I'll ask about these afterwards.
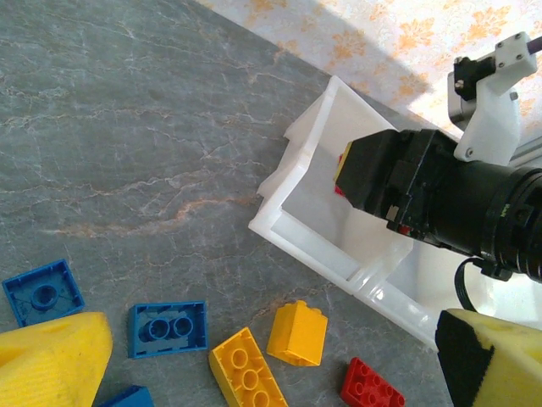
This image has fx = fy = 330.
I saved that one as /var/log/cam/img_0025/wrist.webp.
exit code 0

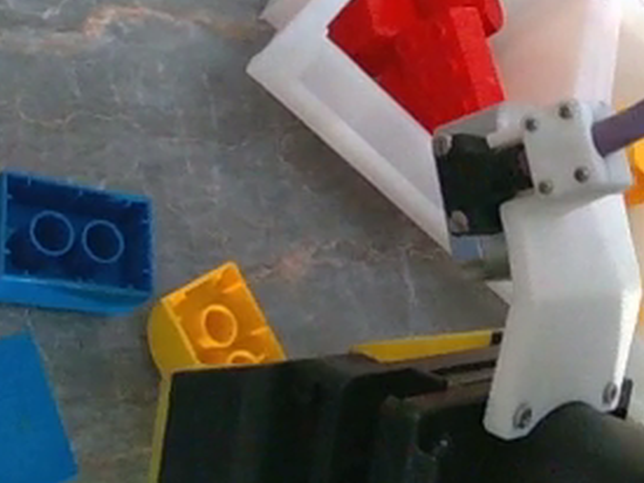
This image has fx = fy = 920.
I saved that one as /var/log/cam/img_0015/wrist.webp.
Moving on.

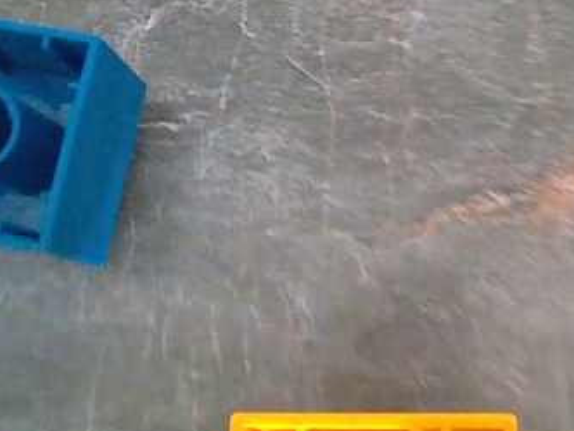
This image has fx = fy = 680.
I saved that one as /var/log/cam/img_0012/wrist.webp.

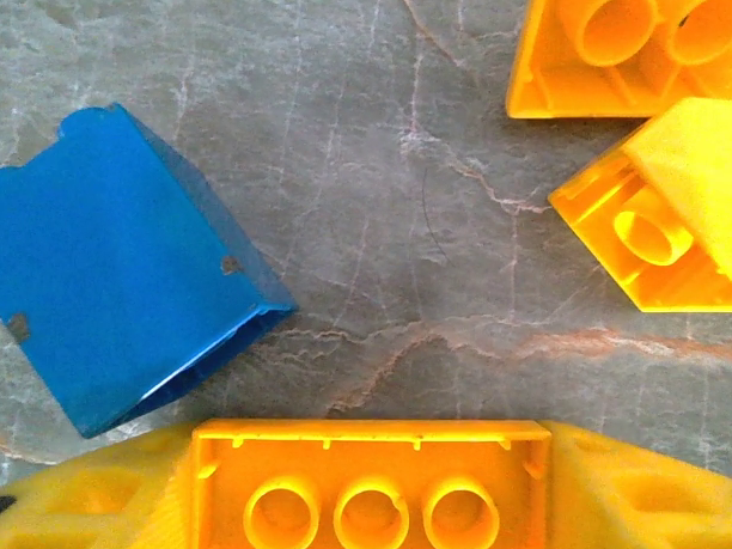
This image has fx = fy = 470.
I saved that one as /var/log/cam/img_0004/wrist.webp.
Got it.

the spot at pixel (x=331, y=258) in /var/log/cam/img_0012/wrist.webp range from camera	114 mm
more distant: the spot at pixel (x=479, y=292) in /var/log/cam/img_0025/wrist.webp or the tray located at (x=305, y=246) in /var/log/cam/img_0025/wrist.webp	The spot at pixel (x=479, y=292) in /var/log/cam/img_0025/wrist.webp
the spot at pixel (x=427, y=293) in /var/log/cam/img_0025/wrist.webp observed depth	382 mm
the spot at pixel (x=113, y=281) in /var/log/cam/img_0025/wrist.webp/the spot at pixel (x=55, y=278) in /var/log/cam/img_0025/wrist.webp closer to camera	The spot at pixel (x=55, y=278) in /var/log/cam/img_0025/wrist.webp
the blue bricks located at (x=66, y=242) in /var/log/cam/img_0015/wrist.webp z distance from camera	264 mm
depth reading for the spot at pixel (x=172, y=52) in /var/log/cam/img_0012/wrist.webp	125 mm
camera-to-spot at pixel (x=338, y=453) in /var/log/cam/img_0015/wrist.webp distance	203 mm
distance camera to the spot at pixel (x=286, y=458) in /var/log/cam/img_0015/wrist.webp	214 mm
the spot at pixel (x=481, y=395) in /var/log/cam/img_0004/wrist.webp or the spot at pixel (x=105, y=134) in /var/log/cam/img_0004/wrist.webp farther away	The spot at pixel (x=481, y=395) in /var/log/cam/img_0004/wrist.webp
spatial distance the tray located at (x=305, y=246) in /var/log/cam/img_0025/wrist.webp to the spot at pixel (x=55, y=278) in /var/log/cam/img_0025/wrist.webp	184 mm
